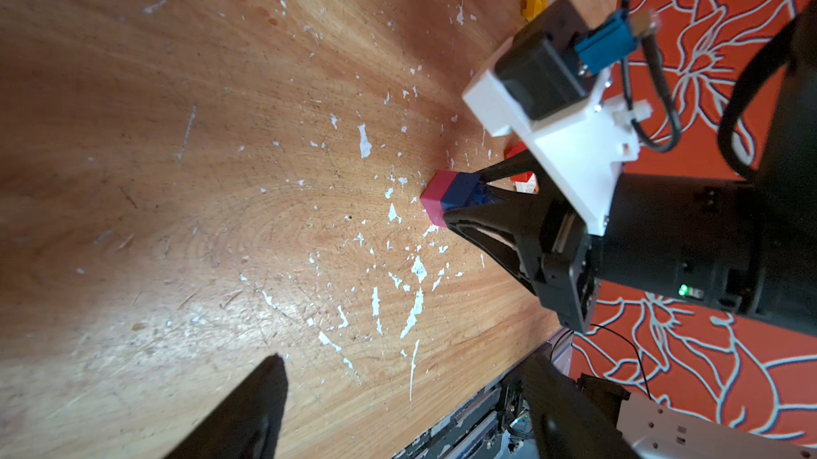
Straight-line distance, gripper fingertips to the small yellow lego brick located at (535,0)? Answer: It's 36.2 cm.
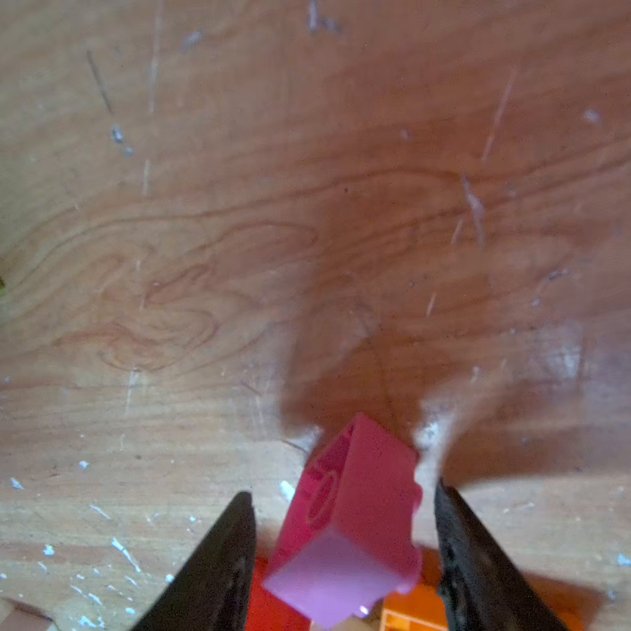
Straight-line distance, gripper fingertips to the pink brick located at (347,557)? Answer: It's 2.5 cm.
